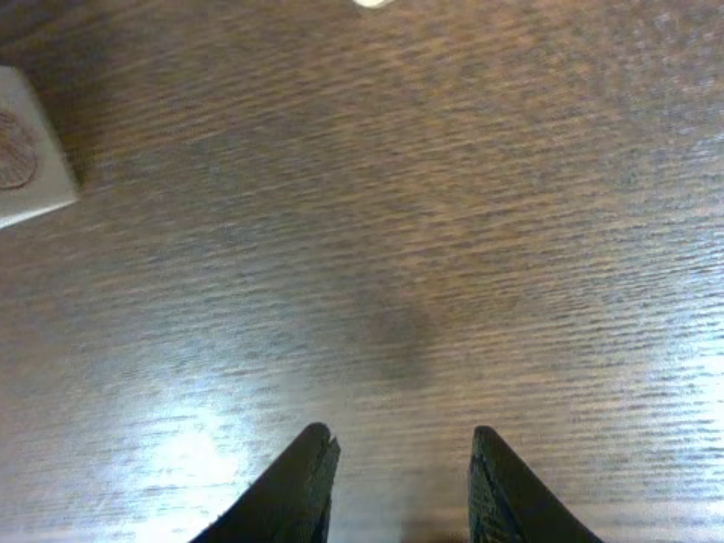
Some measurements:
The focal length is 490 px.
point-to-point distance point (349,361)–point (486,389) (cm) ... 3.2
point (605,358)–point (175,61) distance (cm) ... 10.9
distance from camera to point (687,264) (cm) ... 9.0
